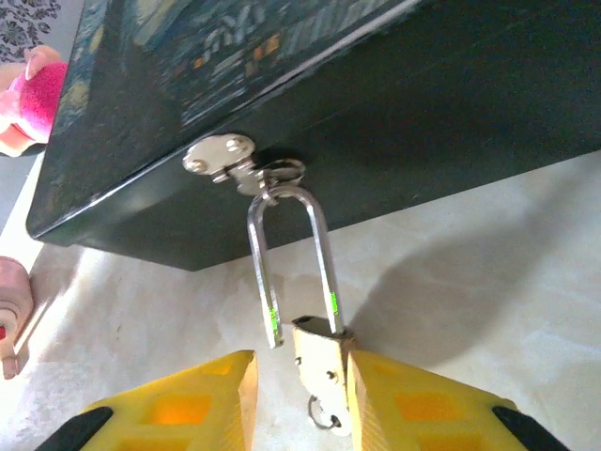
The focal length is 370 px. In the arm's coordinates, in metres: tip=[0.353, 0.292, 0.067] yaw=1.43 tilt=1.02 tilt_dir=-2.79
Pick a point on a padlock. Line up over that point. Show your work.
Padlock: pixel (319, 362)
Spot straight below the gripper: (394, 373)
Gap right in the image ≈ -0.019 m
Gap up in the image ≈ 0.003 m
Image right, in the arm's axes = (cos(yaw), sin(yaw)) = (cos(1.43), sin(1.43)) = (0.140, 0.990)
Image up, in the arm's axes = (-sin(yaw), cos(yaw)) = (-0.990, 0.140)
Move = gap right × image right + gap up × image up = -0.019 × (0.140, 0.990) + 0.003 × (-0.990, 0.140) = (-0.006, -0.018) m
Target = tip + move = (0.353, 0.292) + (-0.006, -0.018) = (0.347, 0.274) m
Length of the move = √((-0.006)² + (-0.018)²) = 0.019 m
Lined up before the move (within 0.02 m)? 0.019 < 0.02, so yes
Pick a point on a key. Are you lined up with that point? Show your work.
Key: pixel (331, 416)
Spot straight below the gripper: (394, 373)
Gap right in the image ≈ -0.022 m
Gap up in the image ≈ -0.014 m
Image right, in the arm's axes = (cos(yaw), sin(yaw)) = (cos(1.43), sin(1.43)) = (0.140, 0.990)
Image up, in the arm's axes = (-sin(yaw), cos(yaw)) = (-0.990, 0.140)
Move = gap right × image right + gap up × image up = -0.022 × (0.140, 0.990) + (-0.014) × (-0.990, 0.140) = (0.011, -0.024) m
Target = tip + move = (0.353, 0.292) + (0.011, -0.024) = (0.364, 0.268) m
Length of the move = √(0.011² + (-0.024)²) = 0.026 m
Lined up (within 0.02 m)? 0.026 ≥ 0.02, so no
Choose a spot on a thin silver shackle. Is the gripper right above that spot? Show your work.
Thin silver shackle: pixel (322, 246)
Spot straight below the gripper: (394, 373)
Gap right in the image ≈ -0.003 m
Gap up in the image ≈ 0.038 m
Image right, in the arm's axes = (cos(yaw), sin(yaw)) = (cos(1.43), sin(1.43)) = (0.140, 0.990)
Image up, in the arm's axes = (-sin(yaw), cos(yaw)) = (-0.990, 0.140)
Move = gap right × image right + gap up × image up = -0.003 × (0.140, 0.990) + 0.038 × (-0.990, 0.140) = (-0.038, 0.002) m
Target = tip + move = (0.353, 0.292) + (-0.038, 0.002) = (0.315, 0.294) m
Length of the move = √((-0.038)² + 0.002²) = 0.038 m
Lined up (within 0.02 m)? 0.038 ≥ 0.02, so no
